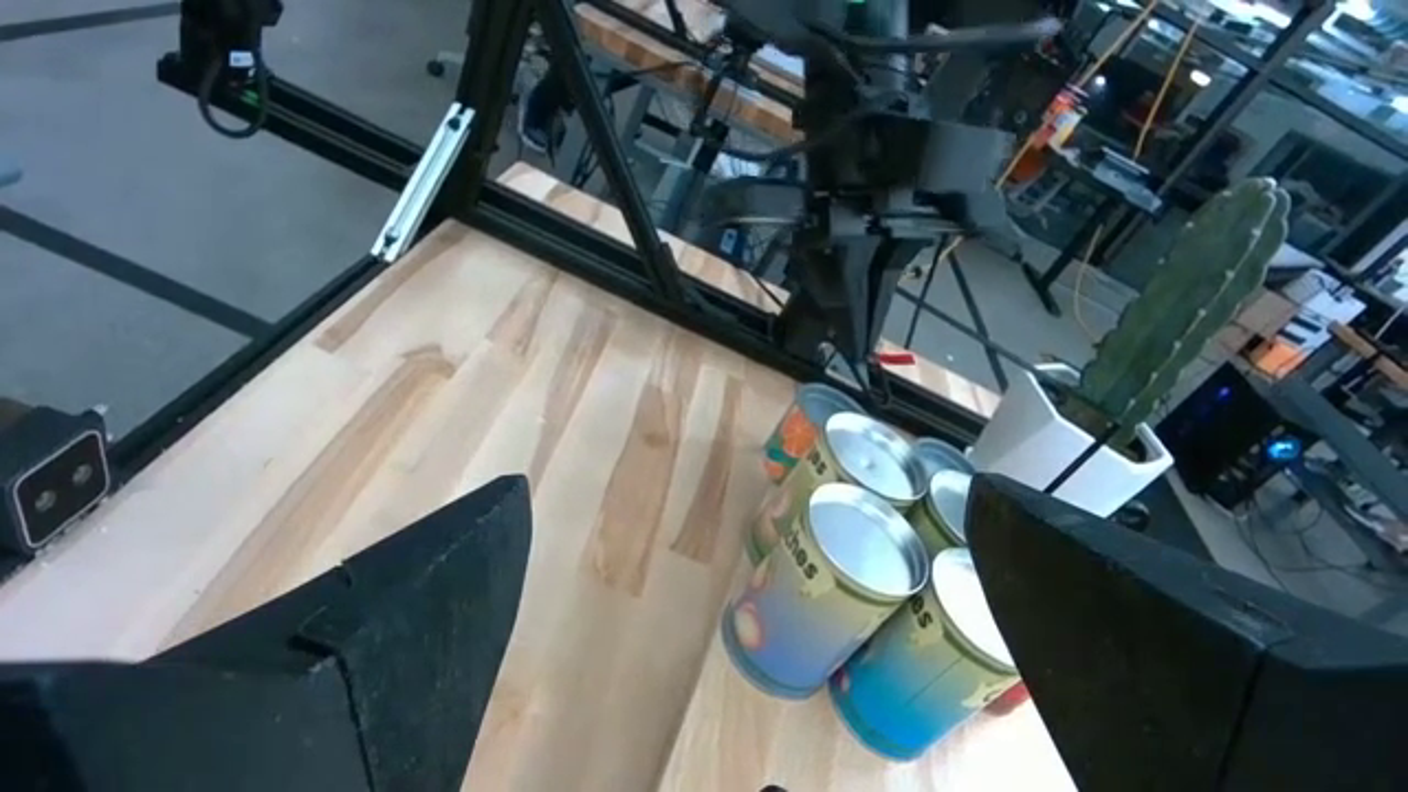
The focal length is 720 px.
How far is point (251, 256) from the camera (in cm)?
181.6
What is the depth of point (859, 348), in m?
0.408
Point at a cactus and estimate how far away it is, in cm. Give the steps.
Location: (1228, 240)
Opposite edges: (1150, 283), (1213, 331)
Size in pixels = √((1213 − 1150)² + (331 − 283)²) = 79 px
Physical size ≈ 5.5 cm
Distance from the camera = focal length × physical size / size in pixels = 720 × 5.5 / 79 = 50.1 cm
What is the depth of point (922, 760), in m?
0.403
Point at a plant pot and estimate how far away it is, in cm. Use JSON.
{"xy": [1028, 443], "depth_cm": 59.3}
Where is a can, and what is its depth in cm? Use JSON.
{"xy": [843, 570], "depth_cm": 32.8}
